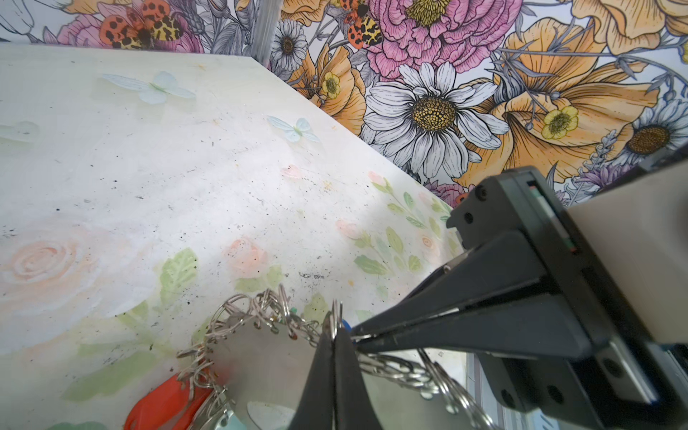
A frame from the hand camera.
If I'm looking through this camera, how far away is the red tag located at (167,398)? I need it in cm. Round it. Leave out the unit.
Answer: 16
Is the surface at (576,378) further away from the camera than the surface at (133,227)? Return a boolean.
Answer: false
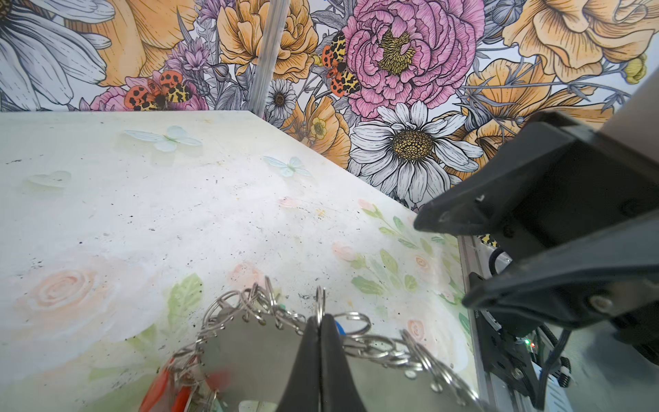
If I'm looking through this camera, how far away is the surface at (269,268)? I need it in cm. Round it. Leave out the unit.
Answer: 29
Is the surface at (411,110) further away from the camera than the surface at (190,277)? Return a boolean.
Answer: true
